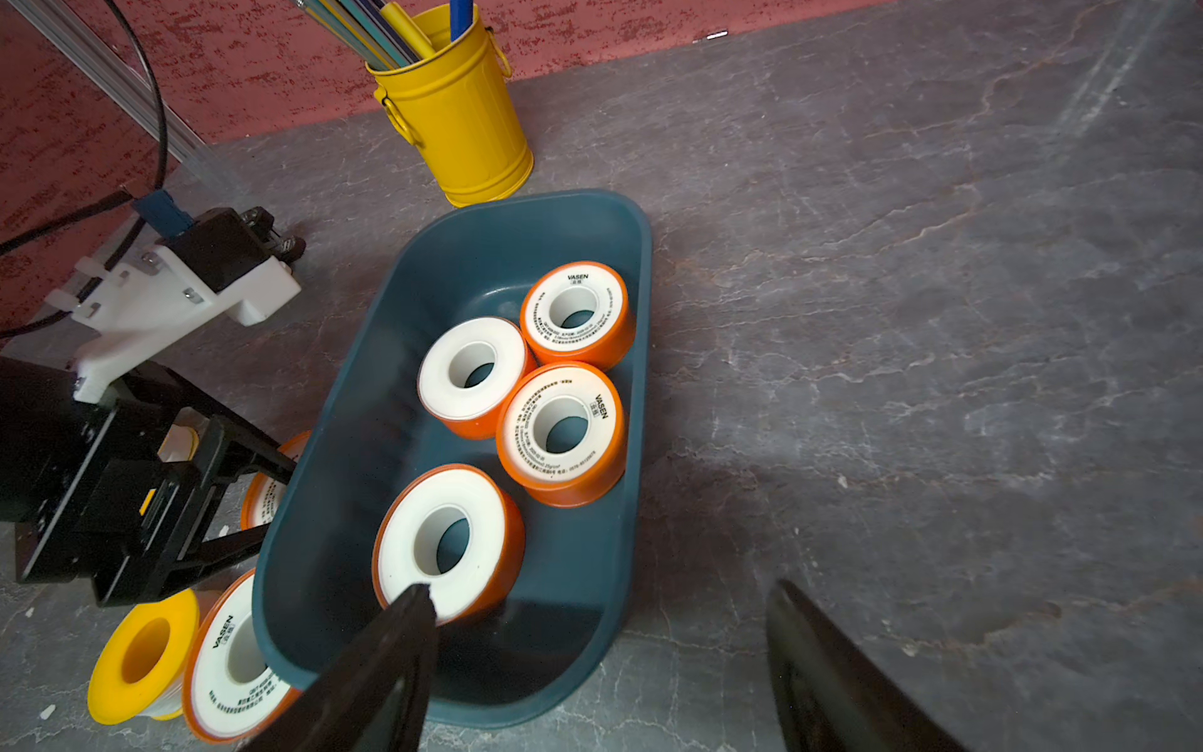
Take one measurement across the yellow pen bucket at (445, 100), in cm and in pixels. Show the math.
Actual size ≈ 9.0 cm
Edge pixels: (405, 138), (504, 82)
Size in the image = √((504 − 405)² + (138 − 82)²) = 114 px
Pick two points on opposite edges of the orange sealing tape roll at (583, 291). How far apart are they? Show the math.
Actual size ≈ 6.4 cm
Edge pixels: (574, 360), (584, 261)
Size in the image = √((584 − 574)² + (360 − 261)²) = 100 px
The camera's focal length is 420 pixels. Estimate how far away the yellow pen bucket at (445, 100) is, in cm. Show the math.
Depth = focal length × actual size ÷ size in the image = 420 × 9.0 ÷ 114 = 33.2 cm
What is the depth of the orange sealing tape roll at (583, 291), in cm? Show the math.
Depth = focal length × actual size ÷ size in the image = 420 × 6.4 ÷ 100 = 26.9 cm
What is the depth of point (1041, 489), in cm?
18.3
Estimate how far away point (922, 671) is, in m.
0.16
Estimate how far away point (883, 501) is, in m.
0.20
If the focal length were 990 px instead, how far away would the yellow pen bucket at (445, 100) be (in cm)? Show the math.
Depth = focal length × actual size ÷ size in the image = 990 × 9.0 ÷ 114 = 78.2 cm
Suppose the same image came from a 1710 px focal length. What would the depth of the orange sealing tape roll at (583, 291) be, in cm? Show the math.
Depth = focal length × actual size ÷ size in the image = 1710 × 6.4 ÷ 100 = 109.4 cm
